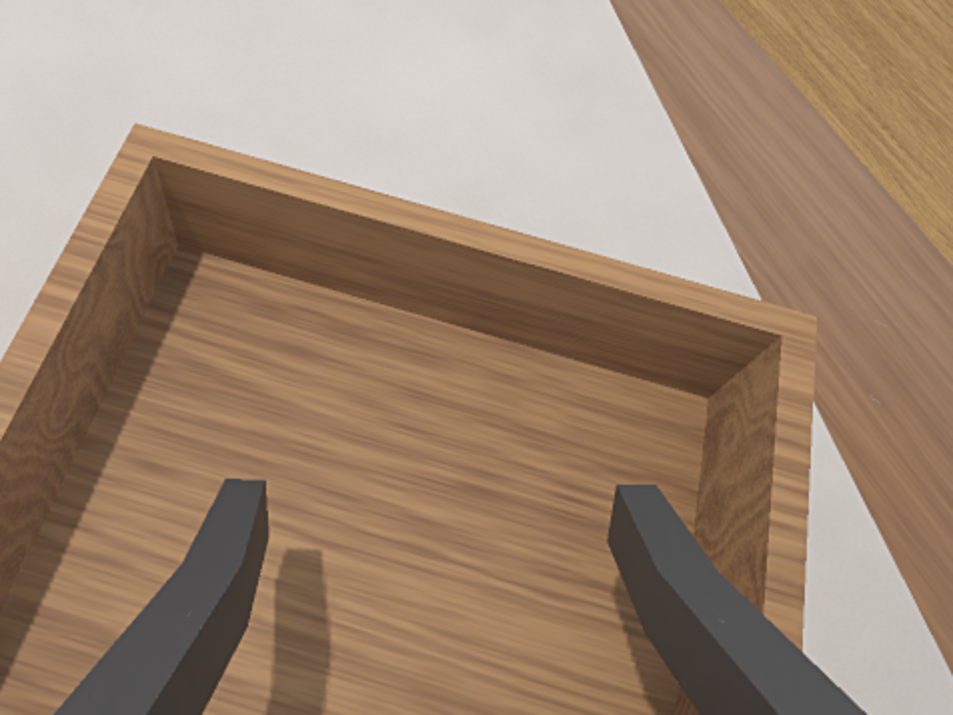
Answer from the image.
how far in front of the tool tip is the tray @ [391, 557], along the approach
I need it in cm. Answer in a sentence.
To be level with the tray @ [391, 557], the gripper must still advance 2.2cm.
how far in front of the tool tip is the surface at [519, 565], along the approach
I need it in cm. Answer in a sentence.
To be level with the surface at [519, 565], the gripper must still advance 2.3cm.
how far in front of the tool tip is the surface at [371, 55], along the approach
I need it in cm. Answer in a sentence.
To be level with the surface at [371, 55], the gripper must still advance 14.6cm.
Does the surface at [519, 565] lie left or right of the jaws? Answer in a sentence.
Measured against the claw, the surface at [519, 565] lies right.
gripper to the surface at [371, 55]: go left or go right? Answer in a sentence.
From the hand's current position, the surface at [371, 55] is to the left.
